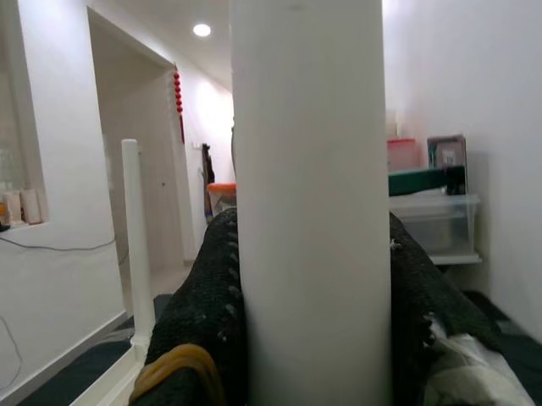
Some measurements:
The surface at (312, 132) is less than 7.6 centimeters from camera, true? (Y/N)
Y.
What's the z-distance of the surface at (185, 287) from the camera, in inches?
2.5 inches.
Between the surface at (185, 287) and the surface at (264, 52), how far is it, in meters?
0.045 meters.
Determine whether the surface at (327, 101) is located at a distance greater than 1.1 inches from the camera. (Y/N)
Y.
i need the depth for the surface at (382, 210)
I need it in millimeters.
63 millimeters.
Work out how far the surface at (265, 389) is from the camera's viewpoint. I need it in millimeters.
63 millimeters.
